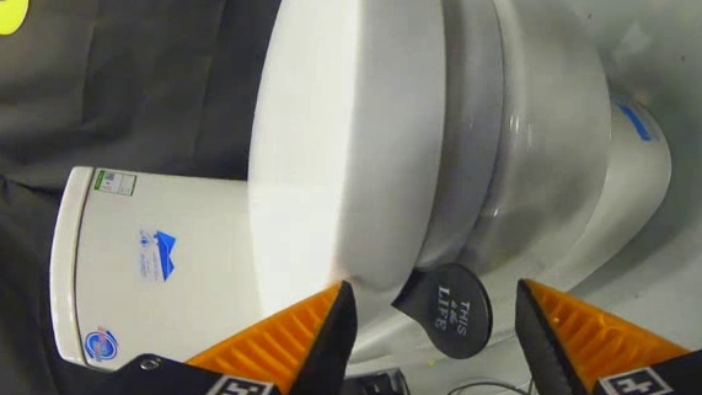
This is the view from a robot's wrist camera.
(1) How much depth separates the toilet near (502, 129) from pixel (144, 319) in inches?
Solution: Around 10.8 inches deeper.
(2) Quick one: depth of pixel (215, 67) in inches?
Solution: The camera is 38.9 inches from pixel (215, 67).
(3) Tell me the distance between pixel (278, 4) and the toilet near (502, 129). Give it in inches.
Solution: Close to 36.6 inches.
